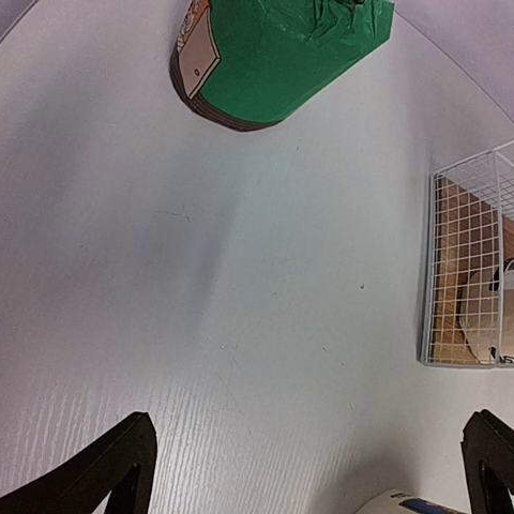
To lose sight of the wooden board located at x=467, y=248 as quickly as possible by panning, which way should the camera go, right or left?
left
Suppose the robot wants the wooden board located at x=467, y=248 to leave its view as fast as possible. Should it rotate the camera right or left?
left
